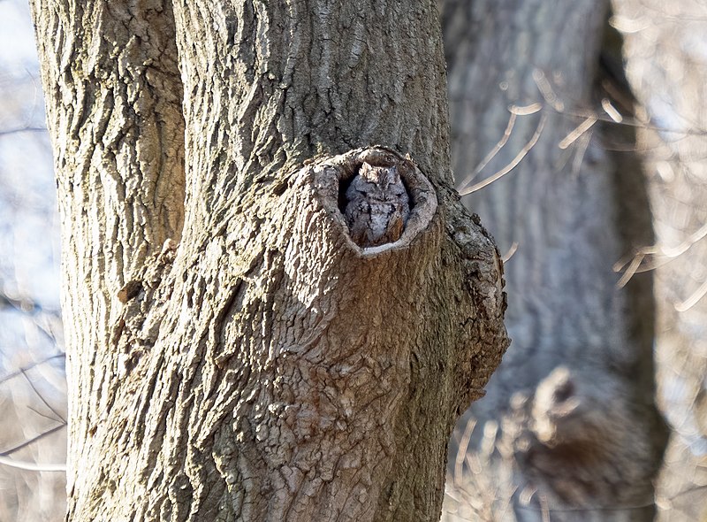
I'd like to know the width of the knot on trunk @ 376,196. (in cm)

Something like 18.0 cm.

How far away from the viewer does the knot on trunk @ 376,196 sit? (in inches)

The knot on trunk @ 376,196 sits about 66.5 in away.

